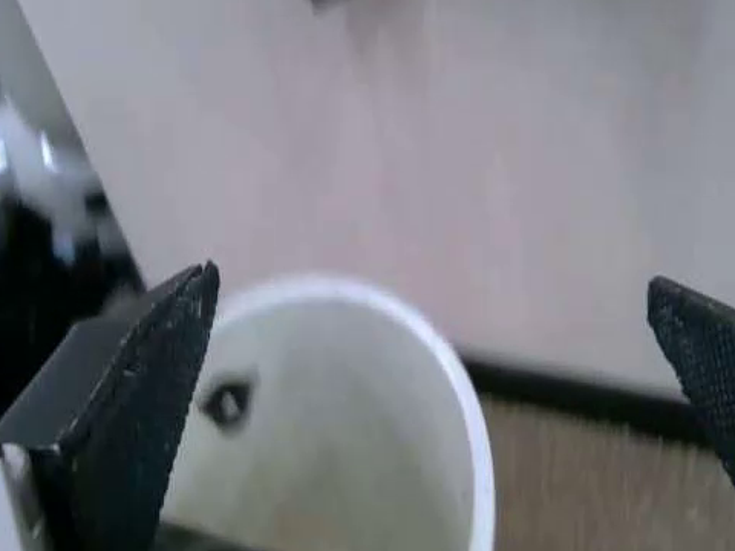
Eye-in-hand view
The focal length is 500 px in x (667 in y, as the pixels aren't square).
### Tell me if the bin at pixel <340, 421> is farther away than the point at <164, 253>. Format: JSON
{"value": false}

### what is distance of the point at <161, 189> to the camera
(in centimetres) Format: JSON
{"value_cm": 66}

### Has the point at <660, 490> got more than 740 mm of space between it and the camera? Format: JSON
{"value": false}

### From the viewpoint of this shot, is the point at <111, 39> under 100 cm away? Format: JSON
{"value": true}

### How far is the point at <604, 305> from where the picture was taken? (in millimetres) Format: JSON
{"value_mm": 490}

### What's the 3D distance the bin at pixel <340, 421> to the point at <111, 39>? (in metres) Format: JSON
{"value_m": 0.43}

